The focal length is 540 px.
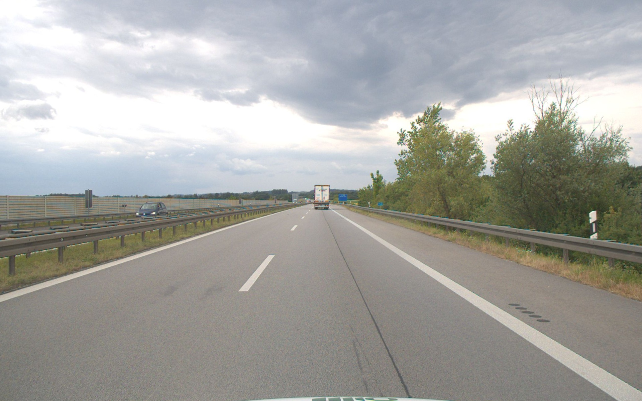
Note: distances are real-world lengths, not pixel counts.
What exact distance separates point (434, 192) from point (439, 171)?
11.4ft

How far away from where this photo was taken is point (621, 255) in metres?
10.1

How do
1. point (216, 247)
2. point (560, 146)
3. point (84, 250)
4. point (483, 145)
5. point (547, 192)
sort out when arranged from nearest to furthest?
point (84, 250) < point (216, 247) < point (560, 146) < point (547, 192) < point (483, 145)

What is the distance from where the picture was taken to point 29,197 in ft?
126

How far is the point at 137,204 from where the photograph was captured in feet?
202

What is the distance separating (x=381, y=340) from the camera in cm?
585

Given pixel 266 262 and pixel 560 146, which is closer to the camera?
pixel 266 262

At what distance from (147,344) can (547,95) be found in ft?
70.1

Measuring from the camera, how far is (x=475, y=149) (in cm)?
3767

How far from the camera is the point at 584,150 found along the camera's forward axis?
20936mm

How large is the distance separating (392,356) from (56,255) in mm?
11453

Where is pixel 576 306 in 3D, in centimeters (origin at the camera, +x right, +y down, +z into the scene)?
(359, 150, 775)

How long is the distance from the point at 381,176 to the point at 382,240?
55116mm

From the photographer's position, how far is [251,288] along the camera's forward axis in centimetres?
930

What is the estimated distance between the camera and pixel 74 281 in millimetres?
9803

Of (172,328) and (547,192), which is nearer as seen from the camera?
(172,328)

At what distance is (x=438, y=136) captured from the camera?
3869 centimetres

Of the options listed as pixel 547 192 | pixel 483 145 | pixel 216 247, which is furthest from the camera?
pixel 483 145

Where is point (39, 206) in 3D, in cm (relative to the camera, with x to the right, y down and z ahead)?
(-2119, 61, 3988)

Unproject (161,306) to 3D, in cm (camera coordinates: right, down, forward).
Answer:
(-233, 147, 763)

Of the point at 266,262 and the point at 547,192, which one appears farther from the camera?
the point at 547,192

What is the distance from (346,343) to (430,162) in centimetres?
3365

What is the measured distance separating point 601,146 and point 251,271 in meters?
16.1
